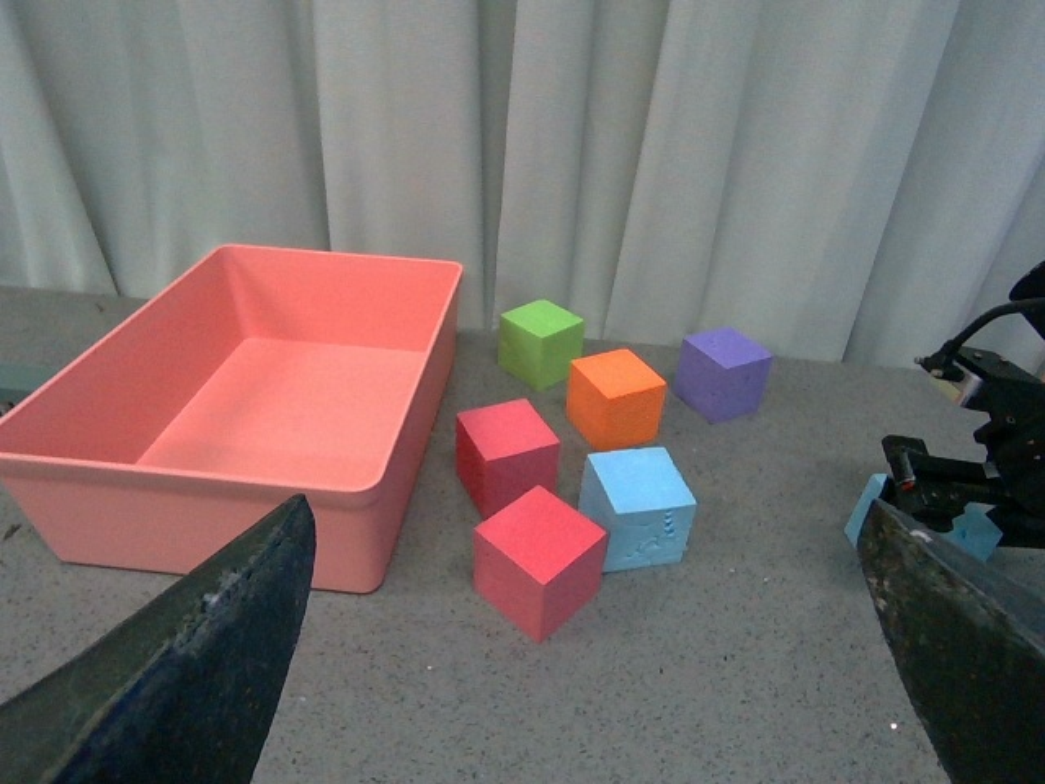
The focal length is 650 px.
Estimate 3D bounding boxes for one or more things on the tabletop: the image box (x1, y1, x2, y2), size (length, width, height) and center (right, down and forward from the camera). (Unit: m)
red cube: [474, 487, 607, 642]; [0.062, 0.059, 0.060]; [0.010, 0.113, 0.411] m

